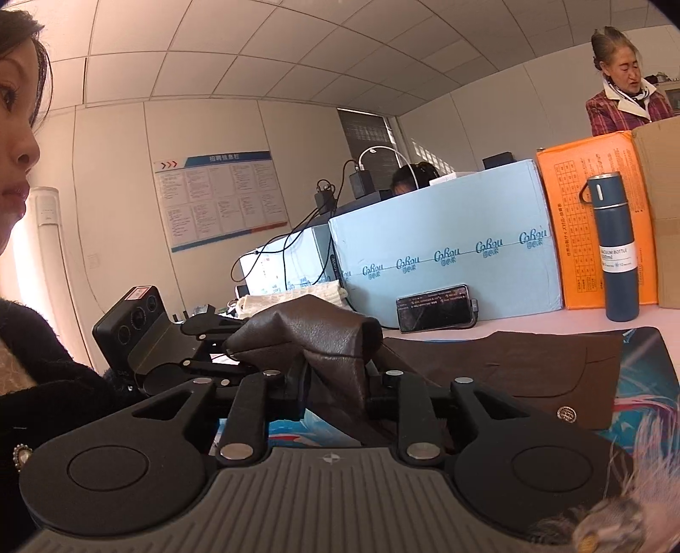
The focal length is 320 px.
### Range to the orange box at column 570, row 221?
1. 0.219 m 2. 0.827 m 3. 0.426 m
3.

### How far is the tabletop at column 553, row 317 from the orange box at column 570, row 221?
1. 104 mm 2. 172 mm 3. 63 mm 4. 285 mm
2.

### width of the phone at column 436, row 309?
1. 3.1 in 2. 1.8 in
1.

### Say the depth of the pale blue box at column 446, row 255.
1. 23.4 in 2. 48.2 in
1.

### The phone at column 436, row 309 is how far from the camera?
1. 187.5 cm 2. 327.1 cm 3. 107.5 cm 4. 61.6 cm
4.

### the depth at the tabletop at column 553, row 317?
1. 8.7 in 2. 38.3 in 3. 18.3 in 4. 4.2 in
3.

